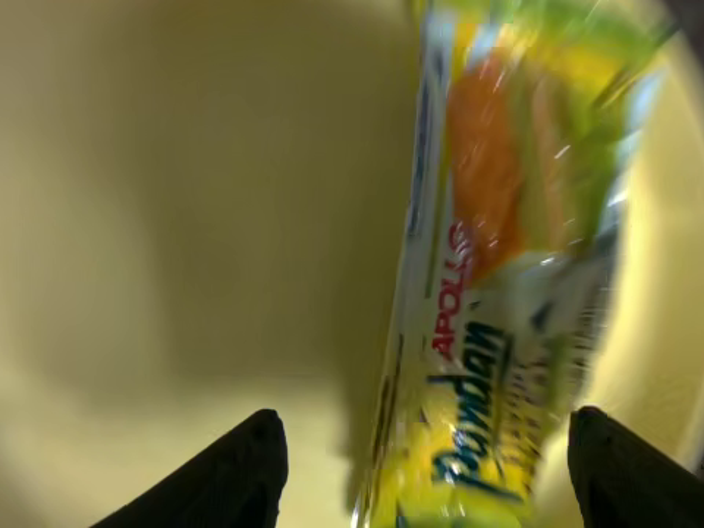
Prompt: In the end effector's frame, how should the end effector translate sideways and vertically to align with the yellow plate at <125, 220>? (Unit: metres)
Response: left by 0.069, then up by 0.033

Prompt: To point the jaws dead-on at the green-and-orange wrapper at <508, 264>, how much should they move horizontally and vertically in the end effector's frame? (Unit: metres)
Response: right by 0.021, then up by 0.021

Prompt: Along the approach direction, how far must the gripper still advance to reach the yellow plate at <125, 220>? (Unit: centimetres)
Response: 3.3

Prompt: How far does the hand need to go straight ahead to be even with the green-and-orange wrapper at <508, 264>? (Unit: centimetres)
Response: 3.3

